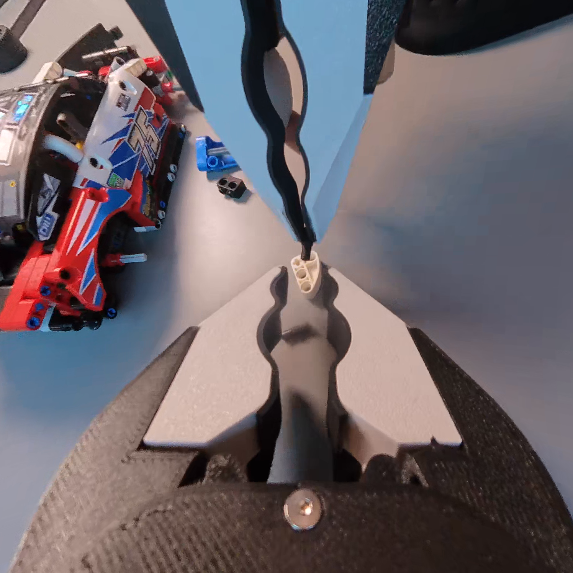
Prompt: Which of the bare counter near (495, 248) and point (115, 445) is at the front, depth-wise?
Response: point (115, 445)

